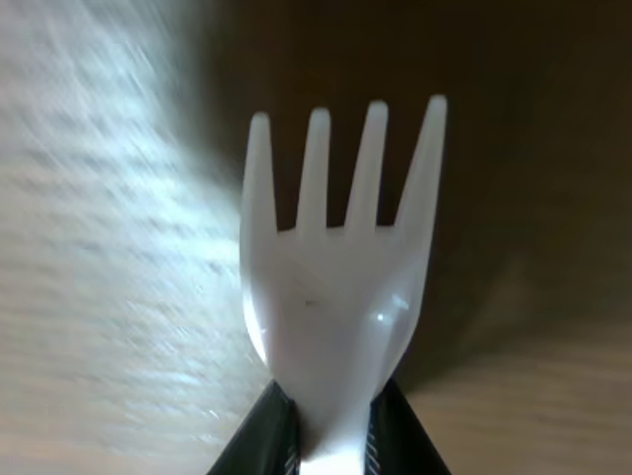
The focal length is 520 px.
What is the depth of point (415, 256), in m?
0.073
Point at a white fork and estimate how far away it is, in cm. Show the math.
Position in the image: (333, 279)
Edge pixels: (242, 294), (418, 312)
Apparent size = √((418 − 242)² + (312 − 294)²) = 177 px
Actual size ≈ 2.7 cm
Depth = focal length × actual size / apparent size = 520 × 2.7 / 177 = 7.9 cm
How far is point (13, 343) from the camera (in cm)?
9.3
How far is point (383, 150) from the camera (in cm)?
6.4
